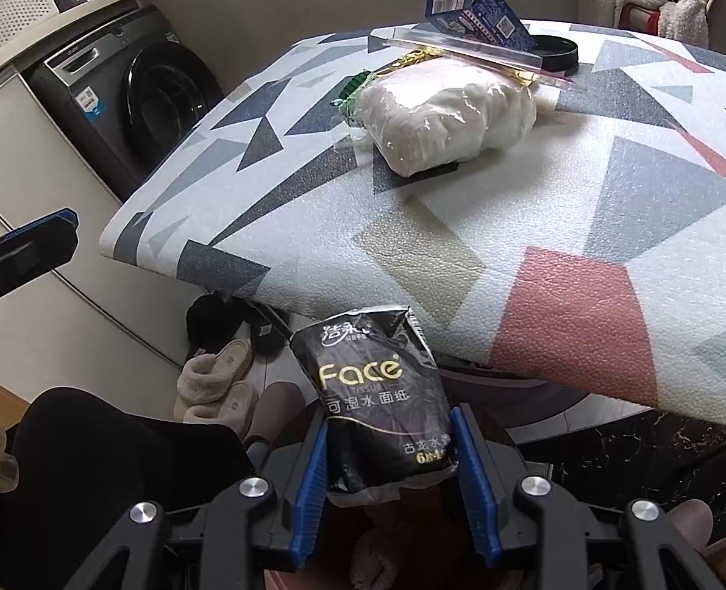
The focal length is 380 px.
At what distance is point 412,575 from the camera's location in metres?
0.36

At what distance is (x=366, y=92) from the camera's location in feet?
0.79

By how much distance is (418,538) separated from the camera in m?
0.40

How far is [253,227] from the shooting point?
0.28 metres

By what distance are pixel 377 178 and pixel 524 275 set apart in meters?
0.14

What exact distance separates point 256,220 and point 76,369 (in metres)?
0.60

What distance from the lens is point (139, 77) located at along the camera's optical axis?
0.73 meters

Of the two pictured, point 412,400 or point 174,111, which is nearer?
point 412,400

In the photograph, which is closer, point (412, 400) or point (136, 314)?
point (412, 400)

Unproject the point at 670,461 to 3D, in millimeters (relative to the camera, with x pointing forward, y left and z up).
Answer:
(427, -518, -274)

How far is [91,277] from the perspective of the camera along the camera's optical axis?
2.154 feet

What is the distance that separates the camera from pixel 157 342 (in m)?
0.81

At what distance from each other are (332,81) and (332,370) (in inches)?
17.46

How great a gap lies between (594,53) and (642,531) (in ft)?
1.59

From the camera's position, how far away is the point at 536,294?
16.8cm

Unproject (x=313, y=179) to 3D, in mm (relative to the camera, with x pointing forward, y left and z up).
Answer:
(294, 41, 94)

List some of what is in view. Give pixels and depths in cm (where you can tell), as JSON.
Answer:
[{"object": "washing machine", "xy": [131, 87], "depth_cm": 70.1}, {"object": "black tissue pack", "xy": [375, 404], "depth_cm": 10.8}, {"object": "black round lid", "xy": [555, 50]}]

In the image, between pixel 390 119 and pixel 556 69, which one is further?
pixel 556 69
